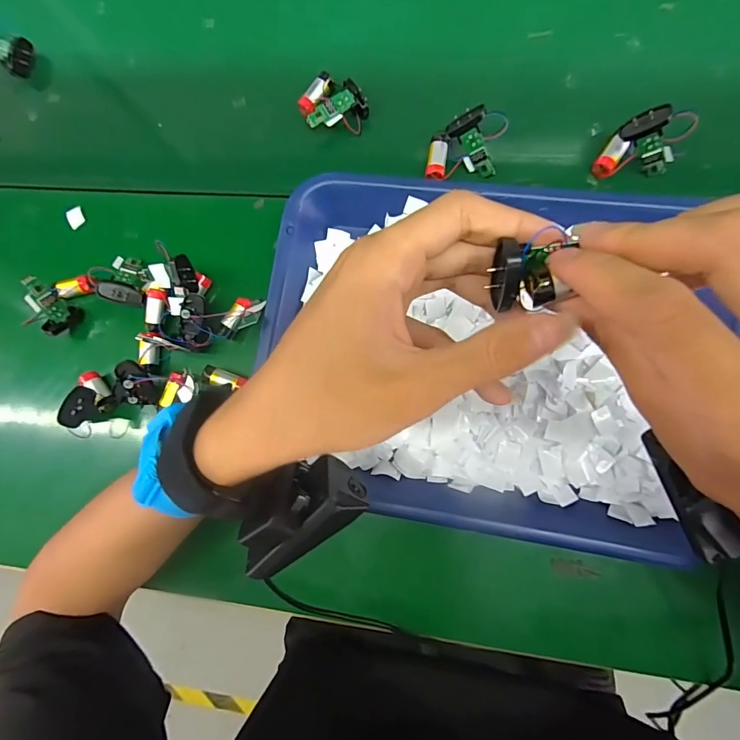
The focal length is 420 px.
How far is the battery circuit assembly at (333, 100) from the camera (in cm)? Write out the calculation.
Opposite edges: (297, 105), (368, 105)
Physical span ≈ 6.2 cm
Span in pixels = 368 - 297 = 71 px
Depth = focal length * physical span / span in pixels = 420 * 6.2 / 71 = 36.7 cm
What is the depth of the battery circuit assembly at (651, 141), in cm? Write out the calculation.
Opposite edges: (590, 174), (698, 115)
Physical span ≈ 9.3 cm
Span in pixels = sqrt((698 - 590)^2 + (174 - 115)^2) = 123 px
Depth = focal length * physical span / span in pixels = 420 * 9.3 / 123 = 31.8 cm
